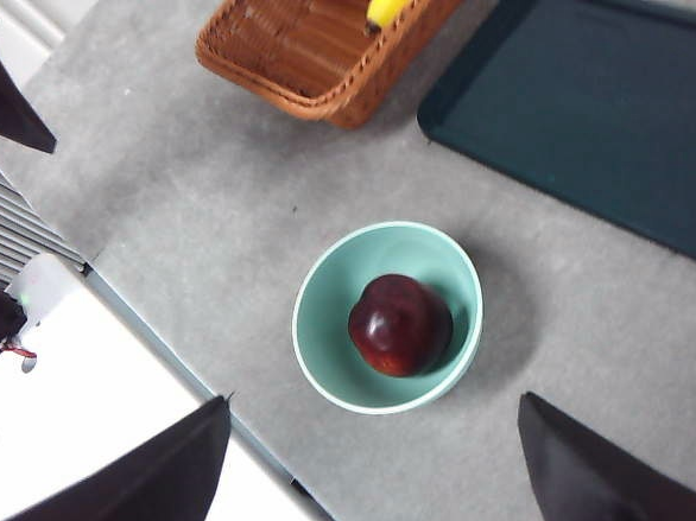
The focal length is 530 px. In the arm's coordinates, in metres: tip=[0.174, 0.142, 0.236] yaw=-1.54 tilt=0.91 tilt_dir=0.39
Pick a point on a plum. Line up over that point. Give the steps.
Plum: at (398, 324)
Going straight down, the gripper lands at: (528, 494)
Error right in the image ≈ -0.052 m
Error up in the image ≈ 0.086 m
Image right, in the arm's axes = (cos(yaw), sin(yaw)) = (cos(-1.54), sin(-1.54)) = (0.031, -1.000)
Image up, in the arm's axes = (-sin(yaw), cos(yaw)) = (1.000, 0.031)
Move = error right × image right + error up × image up = -0.052 × (0.031, -1.000) + 0.086 × (1.000, 0.031) = (0.084, 0.055) m
New position = tip + move = (0.174, 0.142) + (0.084, 0.055) = (0.258, 0.197) m
Length of the move = √(0.084² + 0.055²) = 0.100 m
Lined up to begin with (within 0.02 m)? 0.100 ≥ 0.02, so no
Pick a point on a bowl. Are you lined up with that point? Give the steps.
Bowl: at (323, 344)
Going straight down, the gripper lands at: (528, 494)
Error right in the image ≈ -0.113 m
Error up in the image ≈ 0.090 m
Image right, in the arm's axes = (cos(yaw), sin(yaw)) = (cos(-1.54), sin(-1.54)) = (0.031, -1.000)
Image up, in the arm's axes = (-sin(yaw), cos(yaw)) = (1.000, 0.031)
Move = error right × image right + error up × image up = -0.113 × (0.031, -1.000) + 0.090 × (1.000, 0.031) = (0.086, 0.116) m
New position = tip + move = (0.174, 0.142) + (0.086, 0.116) = (0.260, 0.258) m
Length of the move = √(0.086² + 0.116²) = 0.144 m
Lined up (within 0.02 m)? 0.144 ≥ 0.02, so no
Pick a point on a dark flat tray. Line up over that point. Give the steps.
Dark flat tray: at (602, 118)
Going straight down, the gripper lands at: (528, 494)
Error right in the image ≈ 0.078 m
Error up in the image ≈ 0.237 m
Image right, in the arm's axes = (cos(yaw), sin(yaw)) = (cos(-1.54), sin(-1.54)) = (0.031, -1.000)
Image up, in the arm's axes = (-sin(yaw), cos(yaw)) = (1.000, 0.031)
Move = error right × image right + error up × image up = 0.078 × (0.031, -1.000) + 0.237 × (1.000, 0.031) = (0.239, -0.071) m
New position = tip + move = (0.174, 0.142) + (0.239, -0.071) = (0.413, 0.071) m
Length of the move = √(0.239² + (-0.071)²) = 0.249 m
Lined up to begin with (within 0.02 m)? 0.249 ≥ 0.02, so no
